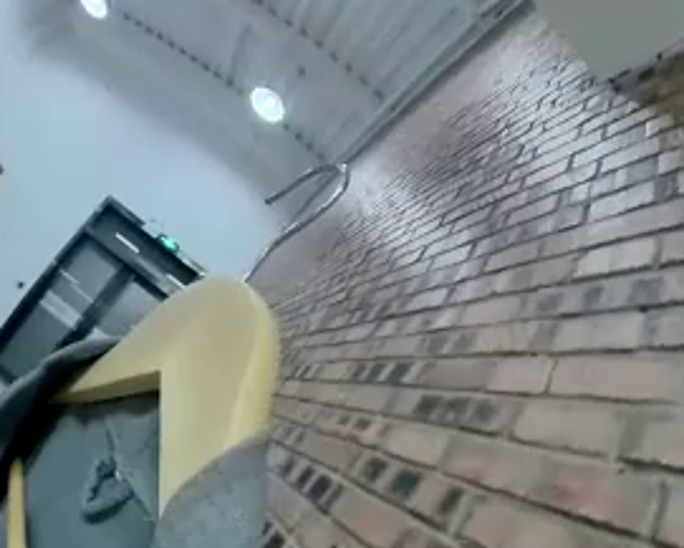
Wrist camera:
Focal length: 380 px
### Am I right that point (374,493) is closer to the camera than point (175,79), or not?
yes

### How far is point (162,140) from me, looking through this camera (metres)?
6.82

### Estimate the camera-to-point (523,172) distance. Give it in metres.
1.12

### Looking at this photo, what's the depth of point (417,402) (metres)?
0.69

